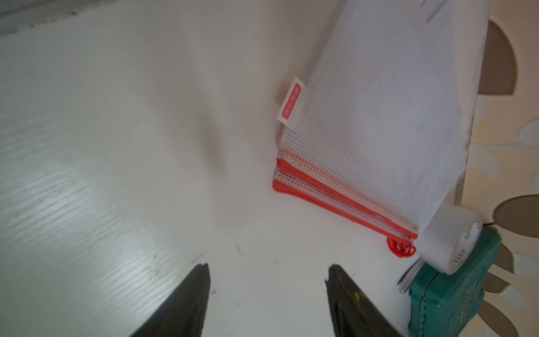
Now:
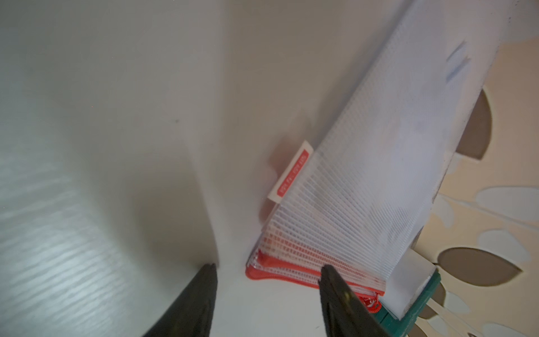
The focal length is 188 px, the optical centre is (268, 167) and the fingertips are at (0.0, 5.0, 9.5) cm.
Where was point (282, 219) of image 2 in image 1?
[290, 138]
